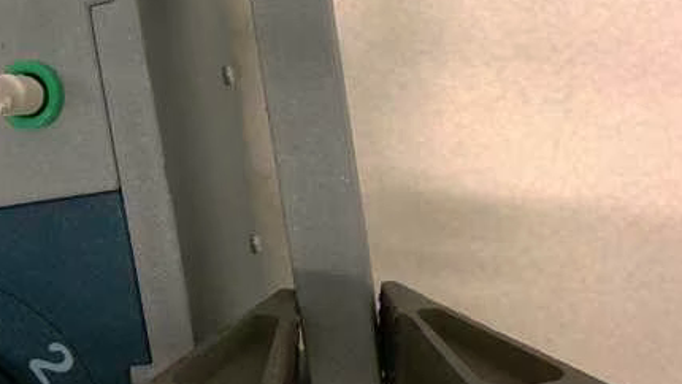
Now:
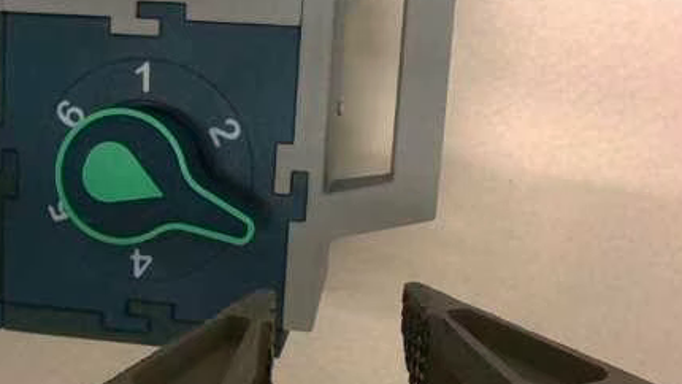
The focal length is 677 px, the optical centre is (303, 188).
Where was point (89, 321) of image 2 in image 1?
out of view
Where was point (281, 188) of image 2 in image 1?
out of view
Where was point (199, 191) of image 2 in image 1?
out of view
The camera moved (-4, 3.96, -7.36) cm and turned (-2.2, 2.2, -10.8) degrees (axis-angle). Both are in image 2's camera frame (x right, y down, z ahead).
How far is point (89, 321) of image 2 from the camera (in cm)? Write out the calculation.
In image 1: out of view, so can't triangulate
Depth ≈ 23.0 cm
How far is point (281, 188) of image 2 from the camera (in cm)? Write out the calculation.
In image 1: out of view, so can't triangulate
Depth ≈ 21.6 cm
